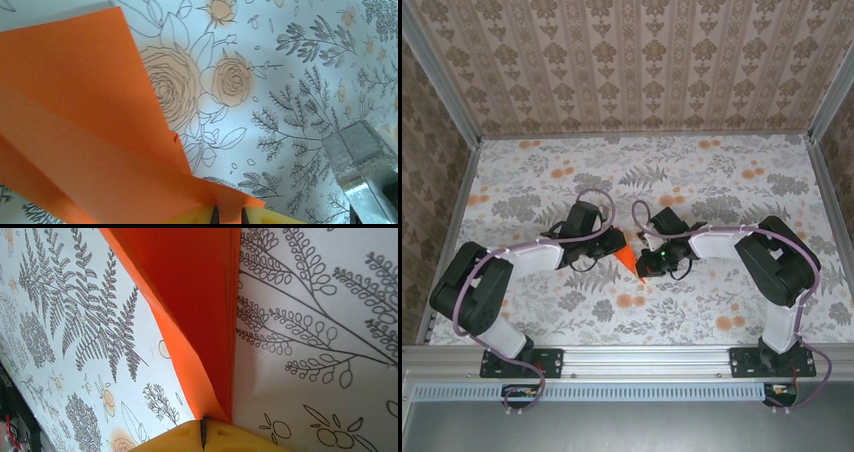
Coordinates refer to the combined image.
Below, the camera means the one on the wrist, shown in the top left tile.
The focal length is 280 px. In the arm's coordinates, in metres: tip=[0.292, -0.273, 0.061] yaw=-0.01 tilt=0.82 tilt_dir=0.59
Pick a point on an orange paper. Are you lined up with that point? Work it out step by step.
Orange paper: pixel (77, 122)
Going straight down, the gripper lands at: (221, 215)
Offset right in the picture ~ -0.035 m
Offset up in the picture ~ 0.033 m
Picture right, in the arm's axes = (cos(yaw), sin(yaw)) = (cos(-0.01), sin(-0.01)) = (1.000, -0.010)
Picture up, in the arm's axes = (-sin(yaw), cos(yaw)) = (0.010, 1.000)
Move = offset right * picture right + offset up * picture up = -0.035 * (1.000, -0.010) + 0.033 * (0.010, 1.000) = (-0.035, 0.033) m
Goal = tip + move = (0.292, -0.273) + (-0.035, 0.033) = (0.257, -0.240) m
Length of the move = sqrt((-0.035)**2 + 0.033**2) = 0.048 m
Lined up (within 0.02 m)? 0.048 >= 0.02, so no
